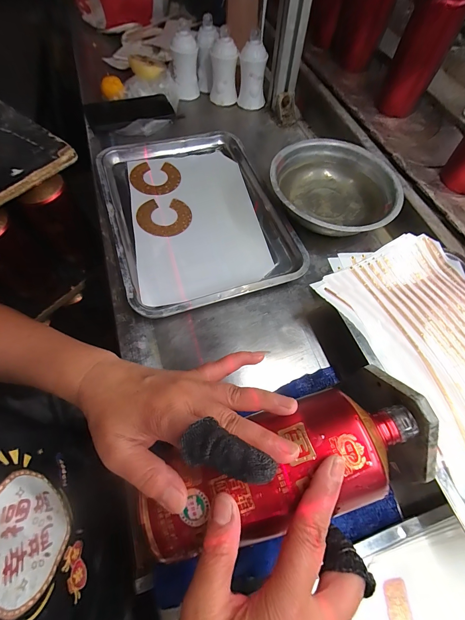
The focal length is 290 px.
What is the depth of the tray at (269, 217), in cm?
45.0
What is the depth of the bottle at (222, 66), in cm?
59.0
